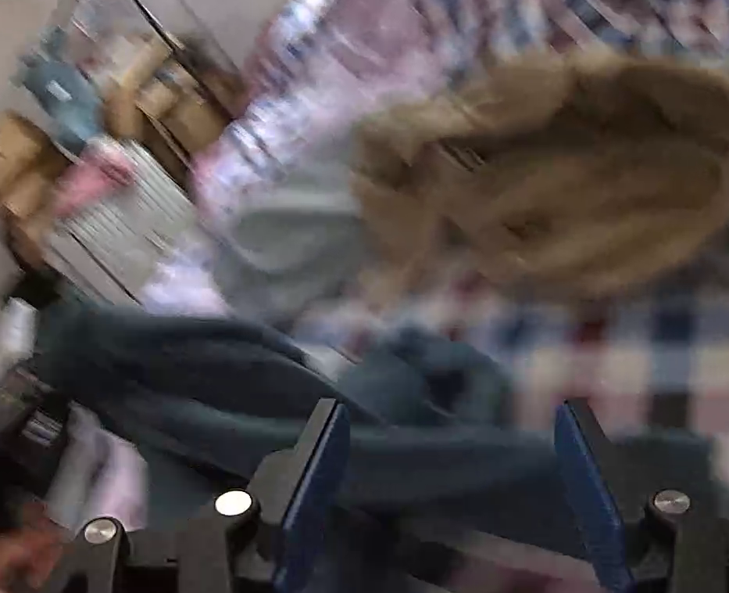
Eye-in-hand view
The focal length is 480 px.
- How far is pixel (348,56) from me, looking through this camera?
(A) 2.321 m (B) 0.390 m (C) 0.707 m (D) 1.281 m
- (C) 0.707 m
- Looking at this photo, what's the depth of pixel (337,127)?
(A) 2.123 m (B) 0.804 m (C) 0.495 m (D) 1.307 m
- (C) 0.495 m
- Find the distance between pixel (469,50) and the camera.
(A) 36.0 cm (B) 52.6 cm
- (B) 52.6 cm
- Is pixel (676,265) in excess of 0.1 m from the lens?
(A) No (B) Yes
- (B) Yes
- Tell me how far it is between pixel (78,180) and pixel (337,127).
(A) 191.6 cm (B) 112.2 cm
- (B) 112.2 cm
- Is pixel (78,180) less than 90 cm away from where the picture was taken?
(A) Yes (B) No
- (B) No
